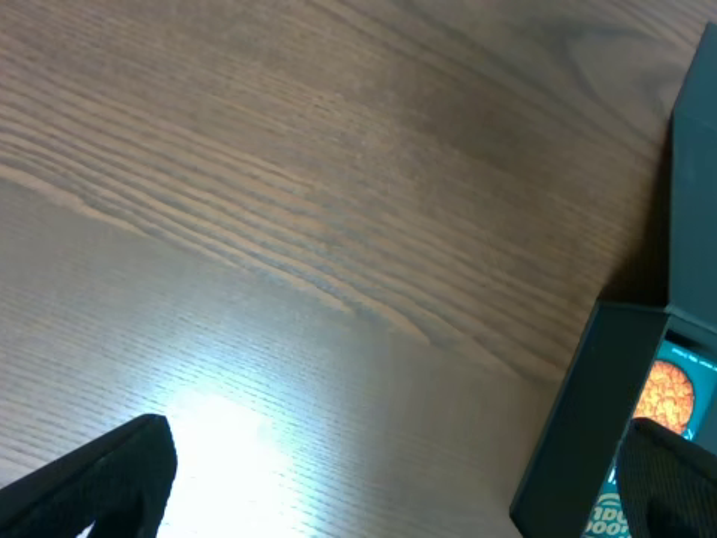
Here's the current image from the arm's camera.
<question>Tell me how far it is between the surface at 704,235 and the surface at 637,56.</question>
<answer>0.153 metres</answer>
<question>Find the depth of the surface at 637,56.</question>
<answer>0.366 metres</answer>
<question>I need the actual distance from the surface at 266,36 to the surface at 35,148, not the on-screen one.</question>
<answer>0.178 metres</answer>
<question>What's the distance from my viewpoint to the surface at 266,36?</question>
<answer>0.353 metres</answer>
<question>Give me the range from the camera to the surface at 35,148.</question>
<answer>0.348 metres</answer>
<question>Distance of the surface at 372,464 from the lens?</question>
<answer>0.361 metres</answer>
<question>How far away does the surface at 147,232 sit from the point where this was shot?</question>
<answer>0.352 metres</answer>
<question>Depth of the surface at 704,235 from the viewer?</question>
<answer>0.320 metres</answer>
